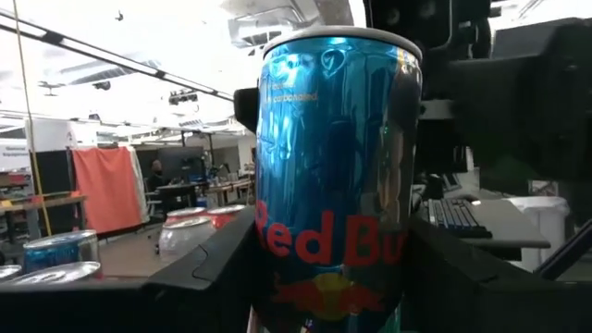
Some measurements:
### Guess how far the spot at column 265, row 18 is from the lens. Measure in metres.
3.60 metres.

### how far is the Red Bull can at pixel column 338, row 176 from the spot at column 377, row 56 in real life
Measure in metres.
0.03 metres.

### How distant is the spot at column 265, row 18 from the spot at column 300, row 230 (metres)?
4.00 metres.

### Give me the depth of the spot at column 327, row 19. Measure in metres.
3.54 metres.

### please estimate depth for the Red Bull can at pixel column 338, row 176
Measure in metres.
0.08 metres.

